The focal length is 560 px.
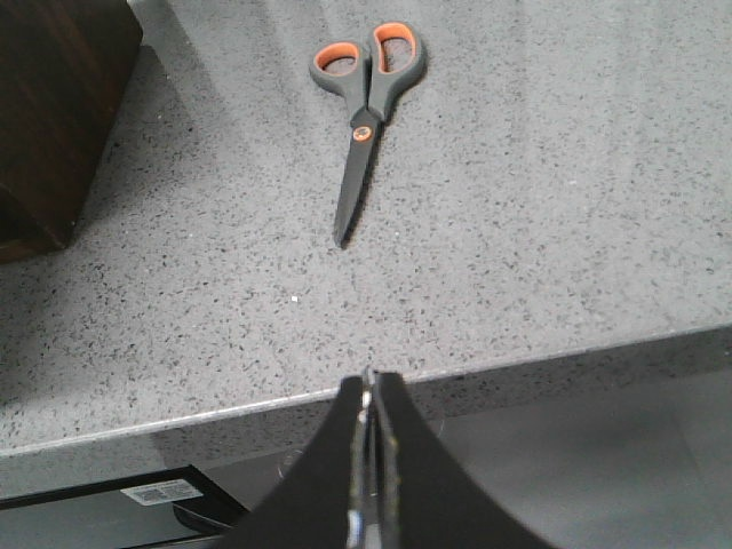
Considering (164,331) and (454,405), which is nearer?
(454,405)

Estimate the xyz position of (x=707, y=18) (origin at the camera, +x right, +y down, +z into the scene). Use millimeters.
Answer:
(198, -143, 331)

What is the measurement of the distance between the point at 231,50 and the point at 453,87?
196mm

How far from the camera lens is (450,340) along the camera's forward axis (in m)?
0.232

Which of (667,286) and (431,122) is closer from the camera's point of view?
(667,286)

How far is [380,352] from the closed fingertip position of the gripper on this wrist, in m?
0.119

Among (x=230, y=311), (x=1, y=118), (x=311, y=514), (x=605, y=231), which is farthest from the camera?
(x=1, y=118)

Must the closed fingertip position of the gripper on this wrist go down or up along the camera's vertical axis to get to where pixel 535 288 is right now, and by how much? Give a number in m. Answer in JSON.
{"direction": "up", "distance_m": 0.021}

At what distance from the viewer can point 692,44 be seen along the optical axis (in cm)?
31.9

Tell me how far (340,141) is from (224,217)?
83 millimetres

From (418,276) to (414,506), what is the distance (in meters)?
0.190

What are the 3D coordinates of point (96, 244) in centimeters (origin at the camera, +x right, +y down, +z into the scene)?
(-15.8, -1.1, 32.6)

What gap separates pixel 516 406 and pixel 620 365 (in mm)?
47

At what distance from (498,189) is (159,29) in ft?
1.218

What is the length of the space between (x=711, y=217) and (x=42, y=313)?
1.075 ft

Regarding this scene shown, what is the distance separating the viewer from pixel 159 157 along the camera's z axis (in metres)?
0.369

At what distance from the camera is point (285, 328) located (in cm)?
25.6

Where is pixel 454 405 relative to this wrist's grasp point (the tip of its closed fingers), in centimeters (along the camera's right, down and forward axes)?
(3.5, 2.9, 12.2)

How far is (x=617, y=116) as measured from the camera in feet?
0.971

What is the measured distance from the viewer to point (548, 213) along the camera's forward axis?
26.4 cm

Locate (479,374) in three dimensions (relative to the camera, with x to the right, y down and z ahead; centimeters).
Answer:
(4.4, 4.5, 22.4)

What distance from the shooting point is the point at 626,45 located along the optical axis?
0.333 m

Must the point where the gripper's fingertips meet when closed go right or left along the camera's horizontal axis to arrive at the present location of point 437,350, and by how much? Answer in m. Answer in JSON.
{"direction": "right", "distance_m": 0.027}

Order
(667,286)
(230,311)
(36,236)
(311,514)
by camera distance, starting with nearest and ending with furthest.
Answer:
(311,514) → (667,286) → (230,311) → (36,236)

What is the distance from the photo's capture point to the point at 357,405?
97mm

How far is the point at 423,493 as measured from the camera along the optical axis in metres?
0.072

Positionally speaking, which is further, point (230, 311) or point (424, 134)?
point (424, 134)
